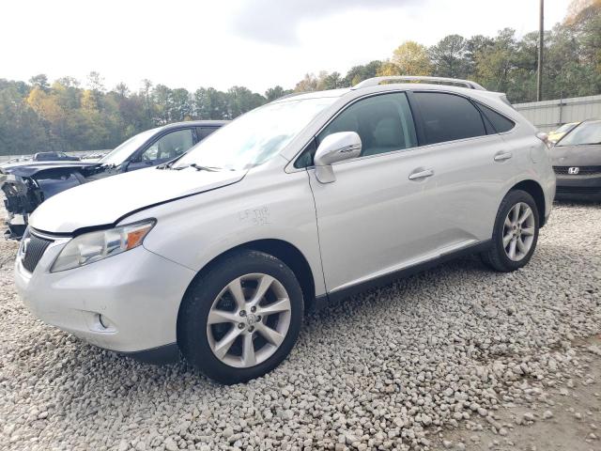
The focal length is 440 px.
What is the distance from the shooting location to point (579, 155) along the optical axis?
24.0 ft

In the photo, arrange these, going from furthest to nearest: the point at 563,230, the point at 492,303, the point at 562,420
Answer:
the point at 563,230 → the point at 492,303 → the point at 562,420

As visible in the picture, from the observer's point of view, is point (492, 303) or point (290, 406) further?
point (492, 303)

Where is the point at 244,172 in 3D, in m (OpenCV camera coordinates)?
(-0.34, -0.32, 2.68)

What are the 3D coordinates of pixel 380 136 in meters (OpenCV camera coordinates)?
(0.58, -0.64, 3.19)

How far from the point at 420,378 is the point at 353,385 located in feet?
1.30

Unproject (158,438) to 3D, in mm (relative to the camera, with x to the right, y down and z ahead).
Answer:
(-712, 1064, 2201)

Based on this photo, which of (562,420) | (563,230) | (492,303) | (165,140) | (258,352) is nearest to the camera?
(562,420)

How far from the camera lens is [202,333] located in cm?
235

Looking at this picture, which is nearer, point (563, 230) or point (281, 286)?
point (281, 286)

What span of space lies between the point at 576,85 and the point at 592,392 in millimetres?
58020

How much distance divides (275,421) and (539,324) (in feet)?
6.64

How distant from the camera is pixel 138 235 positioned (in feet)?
7.39

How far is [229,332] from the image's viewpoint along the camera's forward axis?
8.16 feet

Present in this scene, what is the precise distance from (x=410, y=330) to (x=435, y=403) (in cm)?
82

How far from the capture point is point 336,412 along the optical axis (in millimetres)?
2314

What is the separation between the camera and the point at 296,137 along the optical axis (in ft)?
9.41

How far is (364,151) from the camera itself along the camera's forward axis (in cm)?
307

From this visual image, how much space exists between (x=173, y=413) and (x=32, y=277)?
1098 millimetres

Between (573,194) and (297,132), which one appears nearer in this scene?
(297,132)

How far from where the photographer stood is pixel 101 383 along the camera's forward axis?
273 cm

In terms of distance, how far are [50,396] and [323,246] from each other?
74.3 inches

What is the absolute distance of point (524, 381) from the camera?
2486 mm
